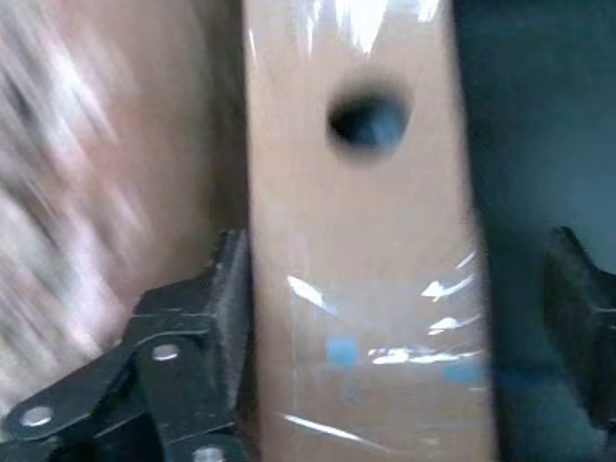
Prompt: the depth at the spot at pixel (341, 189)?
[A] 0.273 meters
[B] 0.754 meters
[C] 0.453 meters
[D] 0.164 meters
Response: [D] 0.164 meters

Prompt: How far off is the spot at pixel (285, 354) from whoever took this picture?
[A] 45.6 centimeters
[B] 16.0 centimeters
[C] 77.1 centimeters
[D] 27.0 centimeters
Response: [B] 16.0 centimeters

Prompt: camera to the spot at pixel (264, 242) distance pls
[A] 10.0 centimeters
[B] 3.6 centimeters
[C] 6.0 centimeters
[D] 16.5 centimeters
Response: [D] 16.5 centimeters

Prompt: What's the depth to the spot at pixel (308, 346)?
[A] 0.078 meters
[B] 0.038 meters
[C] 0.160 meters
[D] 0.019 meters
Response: [C] 0.160 meters

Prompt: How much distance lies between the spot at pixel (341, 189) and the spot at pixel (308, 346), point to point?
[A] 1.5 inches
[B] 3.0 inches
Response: [A] 1.5 inches

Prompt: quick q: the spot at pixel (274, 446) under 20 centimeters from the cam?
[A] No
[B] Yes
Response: [B] Yes

